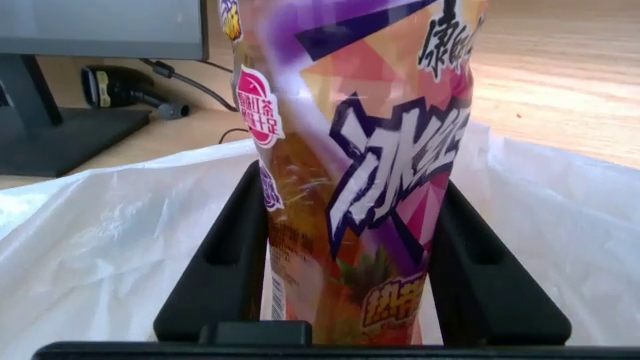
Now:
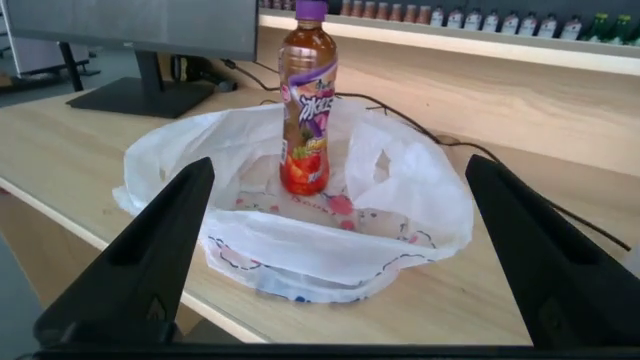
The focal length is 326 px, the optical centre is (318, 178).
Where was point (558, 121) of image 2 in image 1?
out of view
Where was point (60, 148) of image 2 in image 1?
out of view
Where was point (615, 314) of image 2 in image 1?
on the gripper
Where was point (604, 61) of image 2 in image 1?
out of view
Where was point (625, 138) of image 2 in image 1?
out of view
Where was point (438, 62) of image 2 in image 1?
[548, 36]
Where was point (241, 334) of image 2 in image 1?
out of view
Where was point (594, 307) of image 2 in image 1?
on the gripper
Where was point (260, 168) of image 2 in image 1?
hidden
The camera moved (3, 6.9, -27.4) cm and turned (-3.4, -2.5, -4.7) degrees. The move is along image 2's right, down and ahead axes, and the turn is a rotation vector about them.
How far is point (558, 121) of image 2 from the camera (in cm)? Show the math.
In image 1: out of view, so can't triangulate
Depth by eye ≈ 51.0 cm
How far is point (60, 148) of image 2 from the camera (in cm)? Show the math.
In image 1: out of view, so can't triangulate
Depth by eye ≈ 49.1 cm
